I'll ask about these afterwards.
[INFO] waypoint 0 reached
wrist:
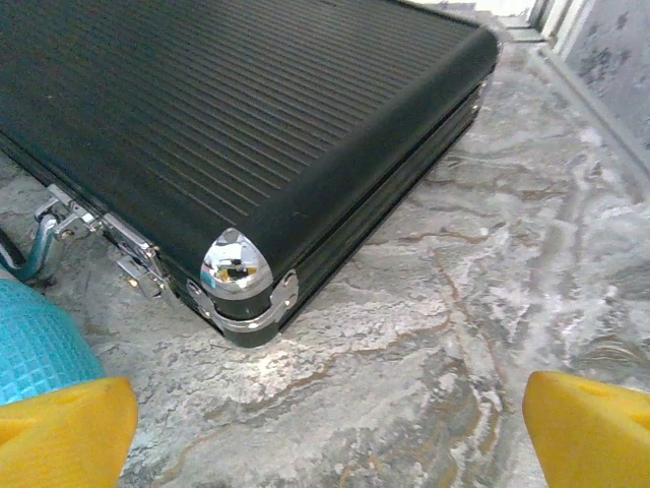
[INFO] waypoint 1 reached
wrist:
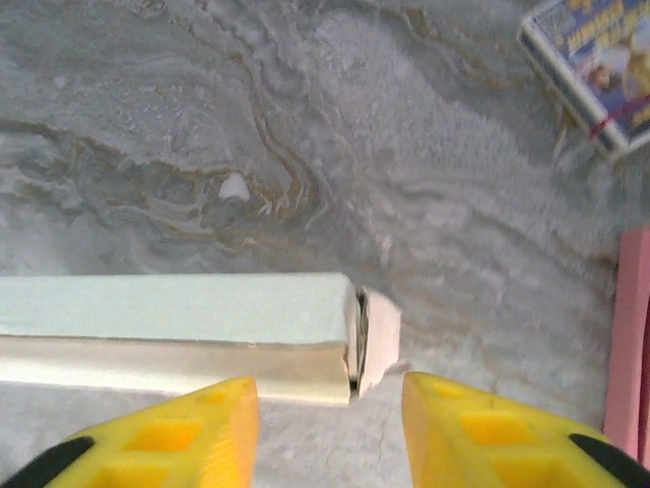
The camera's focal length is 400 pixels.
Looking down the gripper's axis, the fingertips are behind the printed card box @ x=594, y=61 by 14.6 cm.
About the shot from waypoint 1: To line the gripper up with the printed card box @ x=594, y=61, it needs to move 13.3 cm to the right.
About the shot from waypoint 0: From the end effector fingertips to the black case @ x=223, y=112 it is 11.3 cm.
